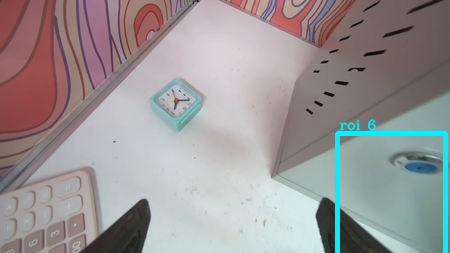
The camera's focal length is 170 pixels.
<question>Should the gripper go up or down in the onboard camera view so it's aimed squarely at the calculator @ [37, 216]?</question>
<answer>Down.</answer>
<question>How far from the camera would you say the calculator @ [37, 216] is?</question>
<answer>About 18.7cm.</answer>
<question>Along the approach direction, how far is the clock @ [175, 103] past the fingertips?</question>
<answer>About 18.5cm.</answer>
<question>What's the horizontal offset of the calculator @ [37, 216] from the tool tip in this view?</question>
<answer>Left by 21.2cm.</answer>
